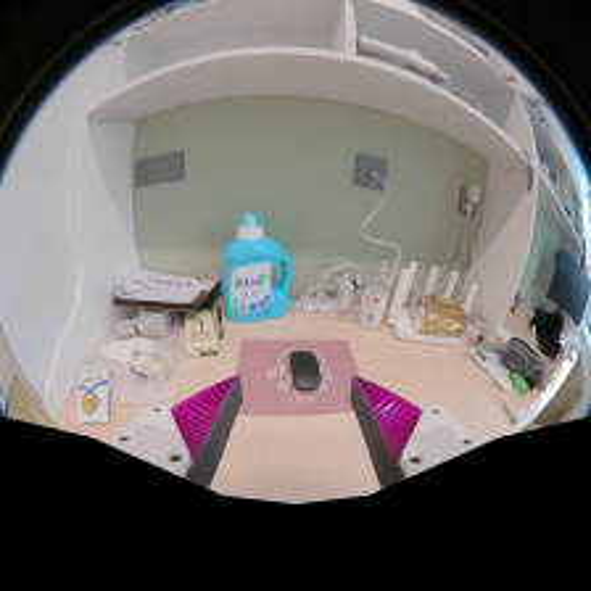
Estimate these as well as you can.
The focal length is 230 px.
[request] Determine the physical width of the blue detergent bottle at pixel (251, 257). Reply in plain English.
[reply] The blue detergent bottle at pixel (251, 257) is roughly 16.8 centimeters across.
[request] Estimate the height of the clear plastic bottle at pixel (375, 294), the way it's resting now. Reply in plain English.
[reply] The clear plastic bottle at pixel (375, 294) rises 17.8 centimeters from the work surface.
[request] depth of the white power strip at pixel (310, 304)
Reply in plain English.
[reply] The distance from the camera to the white power strip at pixel (310, 304) is 66.1 centimeters.
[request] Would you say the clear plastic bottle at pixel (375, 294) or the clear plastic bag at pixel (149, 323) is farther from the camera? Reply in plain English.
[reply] Comparing the clear plastic bottle at pixel (375, 294) with the clear plastic bag at pixel (149, 323), the object at greater depth is the clear plastic bottle.
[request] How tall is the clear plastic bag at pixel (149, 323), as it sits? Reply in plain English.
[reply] In this pose, the height of the clear plastic bag at pixel (149, 323) is 6.2 centimeters.
